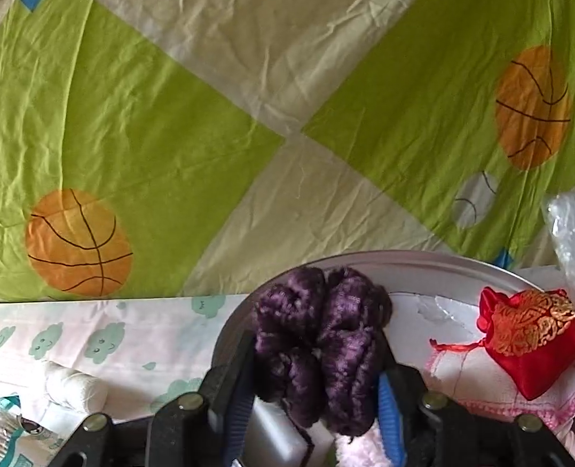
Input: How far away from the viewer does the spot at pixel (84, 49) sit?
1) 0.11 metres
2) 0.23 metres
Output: 2
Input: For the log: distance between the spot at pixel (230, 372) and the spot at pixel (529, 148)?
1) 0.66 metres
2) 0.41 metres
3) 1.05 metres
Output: 2
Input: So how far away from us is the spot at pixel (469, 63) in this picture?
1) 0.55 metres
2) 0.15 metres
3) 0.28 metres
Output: 3
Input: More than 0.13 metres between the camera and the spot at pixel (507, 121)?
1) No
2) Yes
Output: 2
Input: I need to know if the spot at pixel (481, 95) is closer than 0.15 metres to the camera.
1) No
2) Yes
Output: 1
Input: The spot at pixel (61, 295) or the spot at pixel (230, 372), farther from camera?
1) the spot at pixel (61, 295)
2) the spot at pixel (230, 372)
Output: 1
